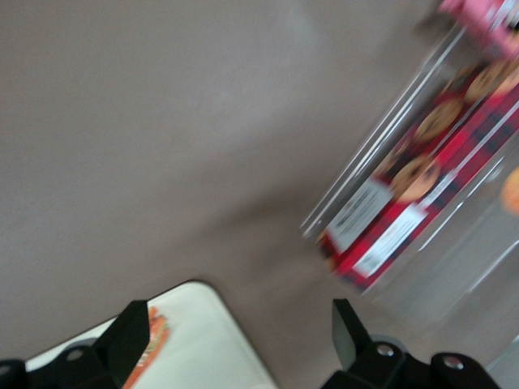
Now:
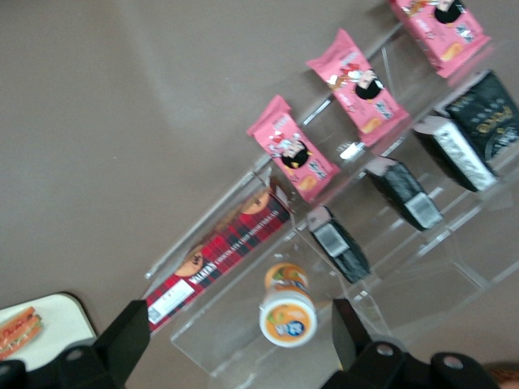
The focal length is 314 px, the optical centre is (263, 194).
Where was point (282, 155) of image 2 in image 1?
[504, 22]
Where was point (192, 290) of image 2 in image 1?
[423, 217]
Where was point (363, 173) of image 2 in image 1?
out of view
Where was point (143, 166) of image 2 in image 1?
[283, 96]
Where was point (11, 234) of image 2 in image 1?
[119, 219]
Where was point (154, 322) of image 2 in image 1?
[369, 274]
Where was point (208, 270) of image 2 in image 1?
[445, 185]
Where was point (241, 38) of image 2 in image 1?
out of view
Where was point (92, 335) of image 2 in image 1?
[234, 328]
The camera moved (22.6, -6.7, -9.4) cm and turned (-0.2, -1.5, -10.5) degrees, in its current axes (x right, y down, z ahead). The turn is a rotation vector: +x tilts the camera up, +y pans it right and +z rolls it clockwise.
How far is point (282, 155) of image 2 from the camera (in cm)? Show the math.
In image 1: (504, 22)
Lens distortion: small
With the camera's turn undone = (504, 22) rotated by (0.2, 1.5, 10.5) degrees = (546, 65)
Parallax in x = 546 - 282 = 264 px
Pixels from centre = 546 - 263 = 283 px
Depth = (focal length × move right - pixels from centre × move ahead) / parallax = (314 × 22.6 - 283 × (-9.4)) / 264 = (7096.4 - (-2660.2)) / 264 = 9756.6 / 264 = 37.0 cm
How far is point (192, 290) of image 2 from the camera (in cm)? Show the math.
In image 1: (423, 217)
Lens distortion: small
With the camera's turn undone = (423, 217) rotated by (0.2, 1.5, 10.5) degrees = (426, 246)
Parallax in x = 426 - 192 = 234 px
Pixels from centre = 426 - 263 = 163 px
Depth = (focal length × move right - pixels from centre × move ahead) / parallax = (314 × 22.6 - 163 × (-9.4)) / 234 = (7096.4 - (-1532.2)) / 234 = 8628.6 / 234 = 36.9 cm
